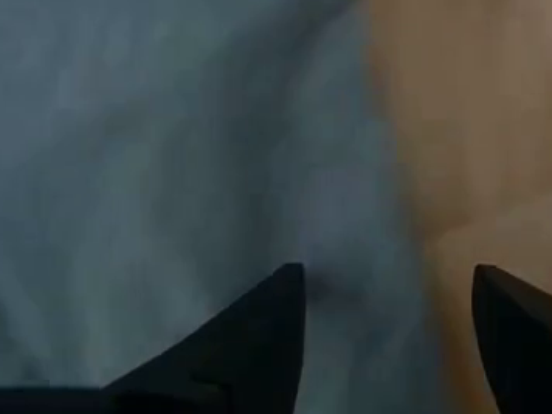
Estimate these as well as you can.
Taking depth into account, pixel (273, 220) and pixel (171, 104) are 4.8 cm apart.
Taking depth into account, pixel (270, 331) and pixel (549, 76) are 9.3 cm apart.
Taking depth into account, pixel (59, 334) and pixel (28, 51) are 9.1 cm apart.
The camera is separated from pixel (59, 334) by 15.4 cm.
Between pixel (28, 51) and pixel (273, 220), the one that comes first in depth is pixel (273, 220).
